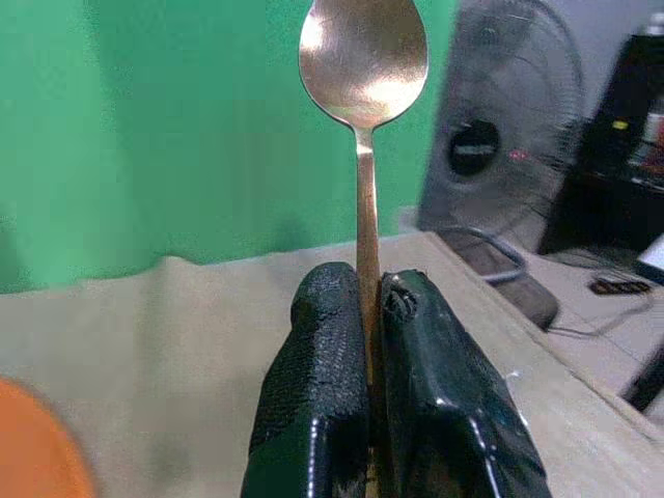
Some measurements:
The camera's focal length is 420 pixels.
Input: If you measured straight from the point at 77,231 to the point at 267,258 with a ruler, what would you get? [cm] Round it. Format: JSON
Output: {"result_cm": 15}
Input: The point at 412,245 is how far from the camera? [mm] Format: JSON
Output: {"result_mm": 400}
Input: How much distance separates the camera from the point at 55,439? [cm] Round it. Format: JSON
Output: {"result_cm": 21}
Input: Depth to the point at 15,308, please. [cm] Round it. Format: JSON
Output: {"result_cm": 31}
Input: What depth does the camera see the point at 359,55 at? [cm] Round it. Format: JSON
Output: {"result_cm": 12}
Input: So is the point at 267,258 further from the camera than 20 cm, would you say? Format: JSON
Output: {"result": true}
